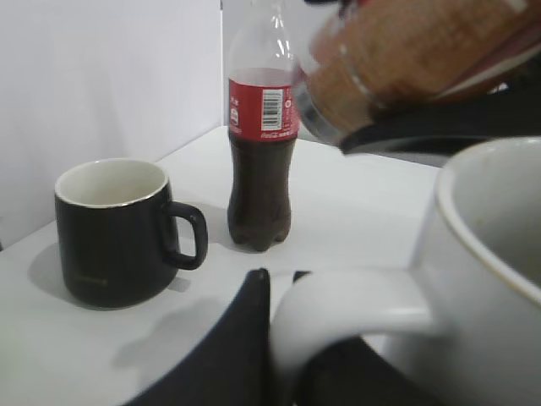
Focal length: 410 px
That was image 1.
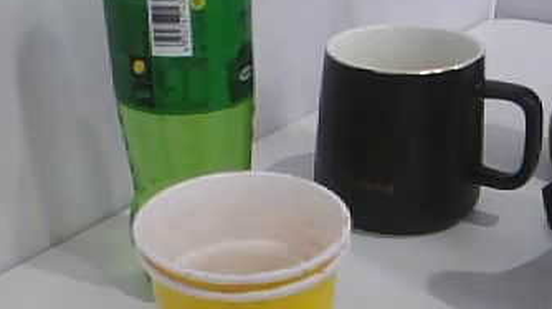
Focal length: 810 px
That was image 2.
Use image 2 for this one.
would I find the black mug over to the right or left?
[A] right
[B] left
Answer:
[A]
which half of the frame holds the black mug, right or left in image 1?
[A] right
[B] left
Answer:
[B]
